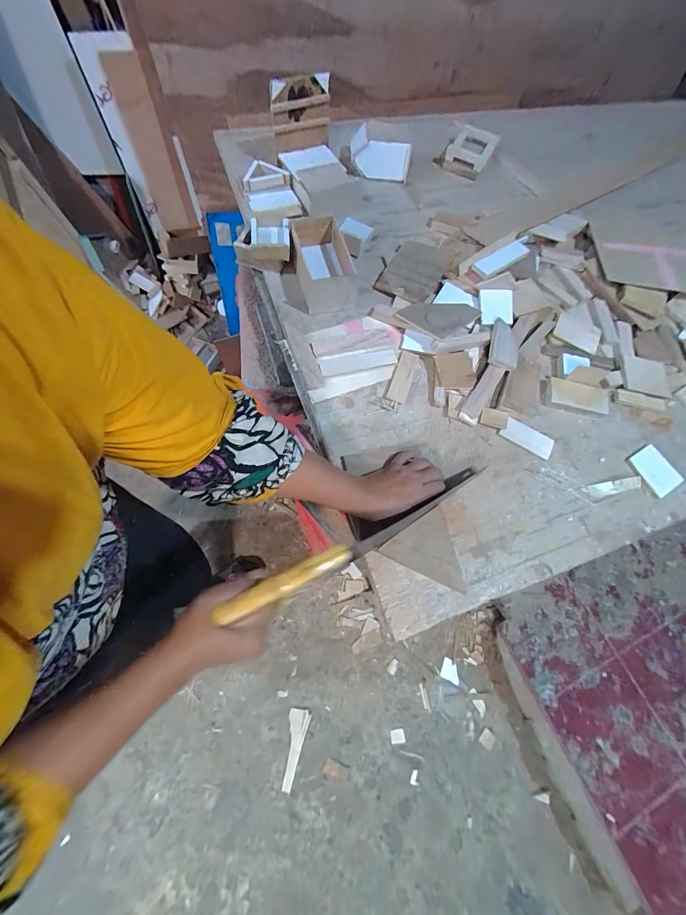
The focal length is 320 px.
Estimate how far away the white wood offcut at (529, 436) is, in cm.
52.8
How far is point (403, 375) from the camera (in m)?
0.550
